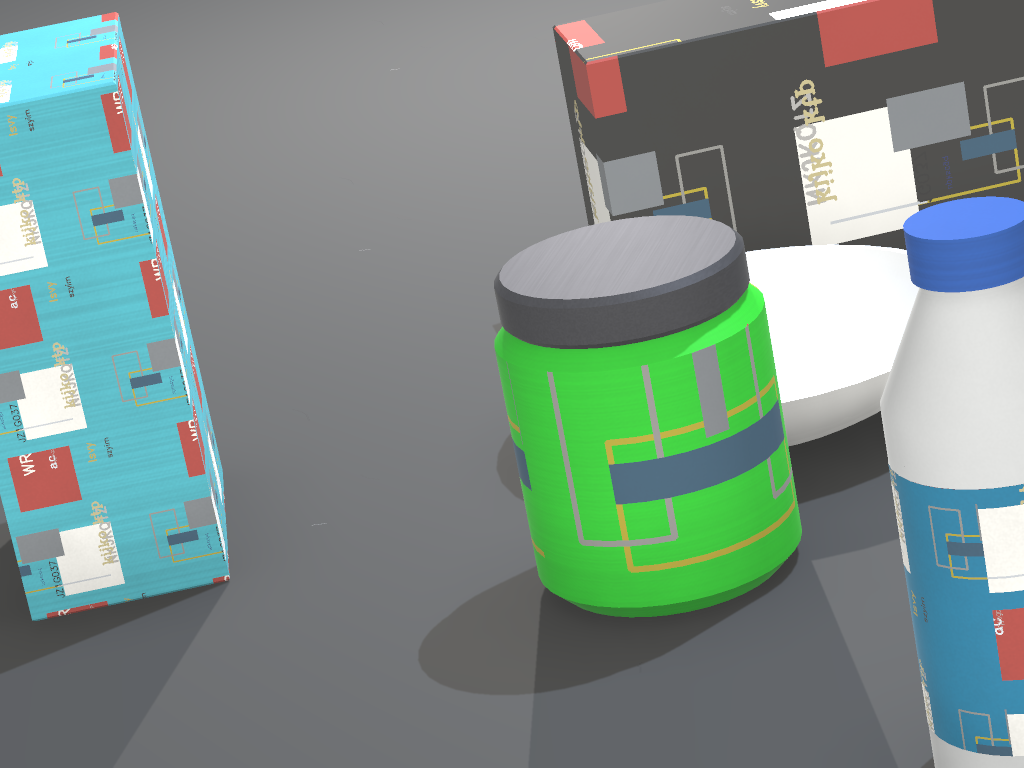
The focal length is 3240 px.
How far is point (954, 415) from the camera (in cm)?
75.5
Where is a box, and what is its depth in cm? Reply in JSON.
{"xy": [95, 340], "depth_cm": 98.4}
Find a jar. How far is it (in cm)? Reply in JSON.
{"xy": [645, 415], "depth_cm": 90.3}
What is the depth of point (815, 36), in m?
1.128
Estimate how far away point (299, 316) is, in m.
1.251
